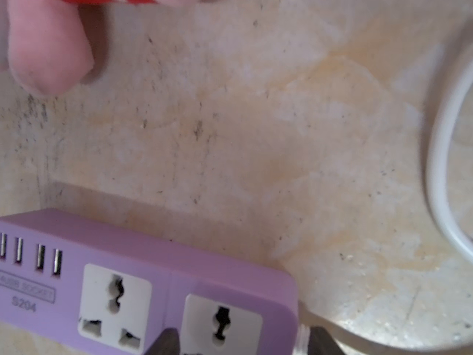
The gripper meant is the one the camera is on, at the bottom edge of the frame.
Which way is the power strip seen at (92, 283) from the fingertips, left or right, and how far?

0.067 metres to the left.

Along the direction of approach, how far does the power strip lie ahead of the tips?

0.021 metres.

